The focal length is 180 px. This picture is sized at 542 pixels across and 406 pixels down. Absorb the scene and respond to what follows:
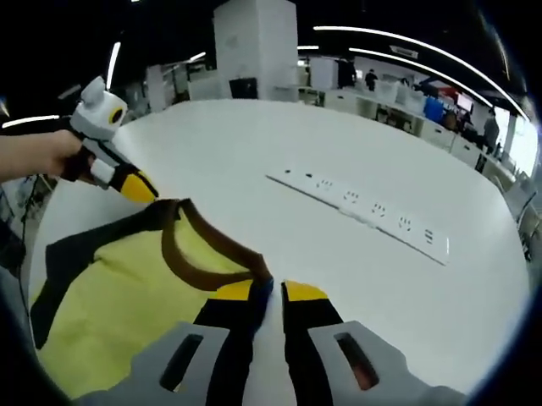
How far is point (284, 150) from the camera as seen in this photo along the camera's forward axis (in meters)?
0.345

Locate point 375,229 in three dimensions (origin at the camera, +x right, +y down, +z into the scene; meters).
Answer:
(0.125, 0.031, 0.181)

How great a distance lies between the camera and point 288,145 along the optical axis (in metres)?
0.366

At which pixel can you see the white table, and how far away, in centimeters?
(254,152), 34.3 centimeters

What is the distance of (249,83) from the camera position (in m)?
2.106

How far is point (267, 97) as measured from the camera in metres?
2.353

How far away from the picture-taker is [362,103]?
1.730 m

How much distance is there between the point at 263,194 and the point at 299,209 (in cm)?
5.2

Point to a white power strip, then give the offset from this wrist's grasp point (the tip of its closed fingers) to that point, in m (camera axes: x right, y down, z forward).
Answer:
(360, 208), offset (0.106, -0.049, 0.080)

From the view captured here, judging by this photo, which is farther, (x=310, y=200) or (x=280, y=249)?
(x=310, y=200)

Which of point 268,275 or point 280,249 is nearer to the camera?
point 268,275

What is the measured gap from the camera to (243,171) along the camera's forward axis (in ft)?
0.946

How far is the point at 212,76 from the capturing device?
260.5 cm

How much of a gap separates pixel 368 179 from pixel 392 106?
6.071ft

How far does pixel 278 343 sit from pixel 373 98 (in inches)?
83.96

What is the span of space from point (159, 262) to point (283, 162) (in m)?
0.243

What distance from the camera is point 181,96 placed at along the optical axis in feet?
14.396

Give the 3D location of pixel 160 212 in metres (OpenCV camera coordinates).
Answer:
(-0.140, 0.012, 0.205)

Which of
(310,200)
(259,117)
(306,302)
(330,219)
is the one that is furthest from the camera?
(259,117)
